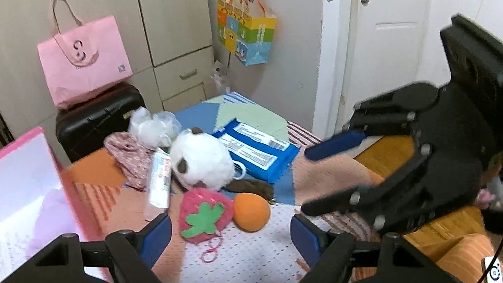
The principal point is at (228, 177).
camera frame is x right, y down, z forward. where is the blue wipes pack, in meters?
(0.052, -0.003, 0.353)
position of the ball wrt camera, x right, y down, z forward, units meters?
(0.025, 0.055, 0.274)
